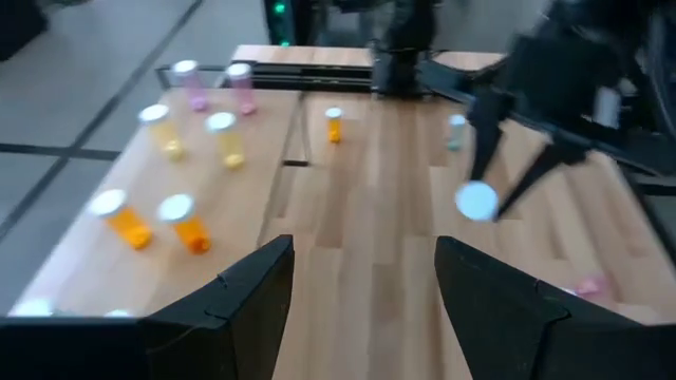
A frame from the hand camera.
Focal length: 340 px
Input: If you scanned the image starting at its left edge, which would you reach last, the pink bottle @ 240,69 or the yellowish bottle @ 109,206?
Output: the pink bottle
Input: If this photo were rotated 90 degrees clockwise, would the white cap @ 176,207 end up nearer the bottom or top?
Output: top
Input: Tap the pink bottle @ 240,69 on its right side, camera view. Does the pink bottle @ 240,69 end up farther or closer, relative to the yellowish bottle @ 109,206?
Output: closer
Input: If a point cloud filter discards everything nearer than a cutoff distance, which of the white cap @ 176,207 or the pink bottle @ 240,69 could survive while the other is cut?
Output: the pink bottle
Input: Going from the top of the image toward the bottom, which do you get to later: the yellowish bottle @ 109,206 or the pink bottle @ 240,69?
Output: the yellowish bottle
